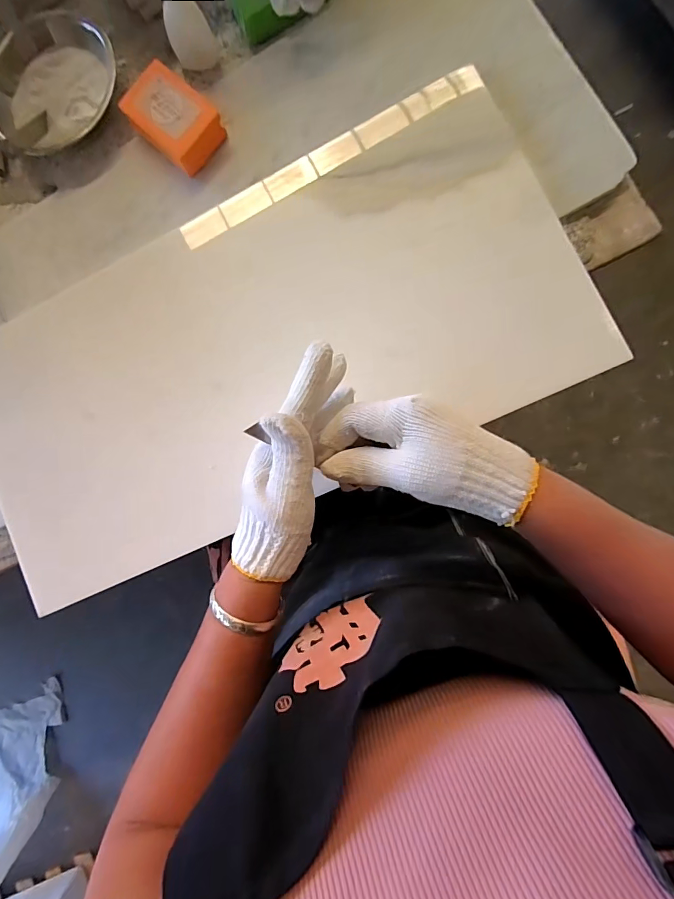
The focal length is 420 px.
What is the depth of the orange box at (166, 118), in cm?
42.1
